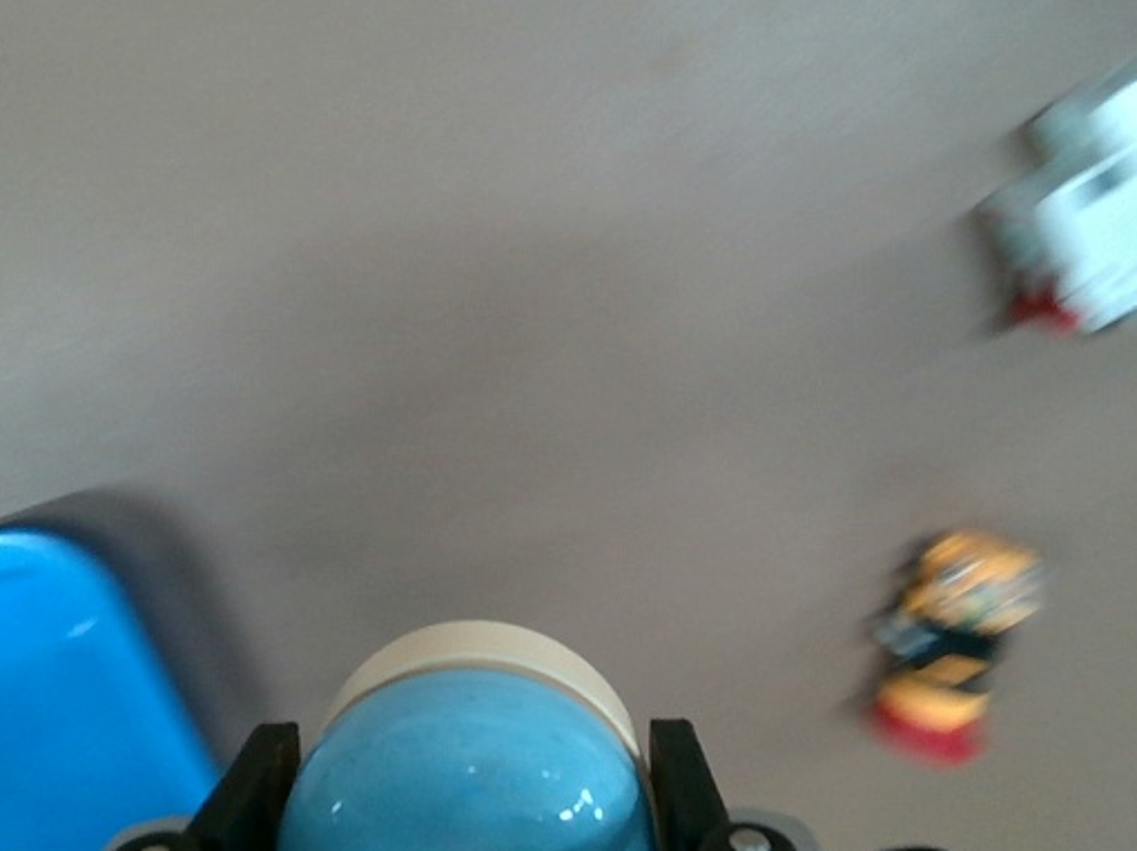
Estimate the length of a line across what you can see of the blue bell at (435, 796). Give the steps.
Actual size: about 5.5 cm
Endpoints: (290, 796), (649, 796)
Apparent size = 649 - 290 = 359 px
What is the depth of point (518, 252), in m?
0.293
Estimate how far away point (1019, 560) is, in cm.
30.2
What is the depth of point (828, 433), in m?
0.306
